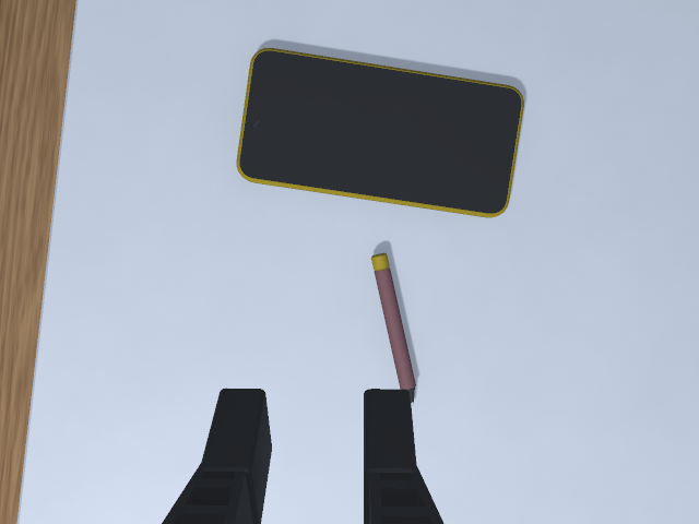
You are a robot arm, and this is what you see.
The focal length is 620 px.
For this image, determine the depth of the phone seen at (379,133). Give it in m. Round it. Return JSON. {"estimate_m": 0.34}
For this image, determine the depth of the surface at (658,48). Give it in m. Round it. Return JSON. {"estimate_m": 0.35}
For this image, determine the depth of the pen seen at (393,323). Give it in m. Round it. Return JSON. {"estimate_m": 0.34}
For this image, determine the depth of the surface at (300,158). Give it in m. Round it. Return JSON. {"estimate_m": 0.33}
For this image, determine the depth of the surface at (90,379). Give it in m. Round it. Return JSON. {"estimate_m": 0.34}
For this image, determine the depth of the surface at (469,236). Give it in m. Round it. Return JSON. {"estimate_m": 0.35}
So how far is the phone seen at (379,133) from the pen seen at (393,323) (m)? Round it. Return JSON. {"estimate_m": 0.10}
